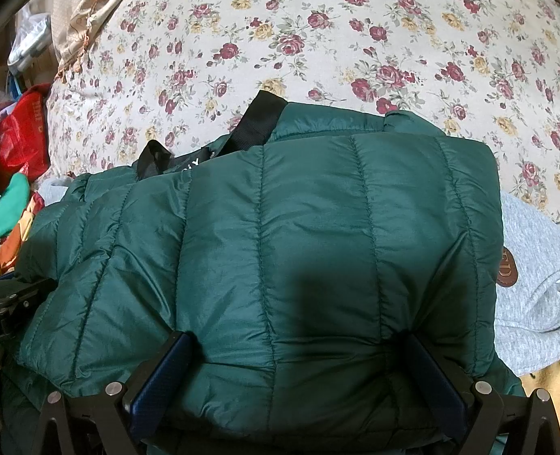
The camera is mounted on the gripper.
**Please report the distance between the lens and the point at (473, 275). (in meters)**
about 0.079 m

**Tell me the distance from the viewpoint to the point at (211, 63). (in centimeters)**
about 25.7 cm

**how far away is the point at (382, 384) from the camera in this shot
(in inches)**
about 2.9 in

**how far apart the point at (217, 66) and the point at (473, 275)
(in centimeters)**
about 32.3 cm

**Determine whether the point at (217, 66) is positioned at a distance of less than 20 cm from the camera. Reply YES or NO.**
NO

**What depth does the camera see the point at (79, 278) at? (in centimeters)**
about 12.1 cm

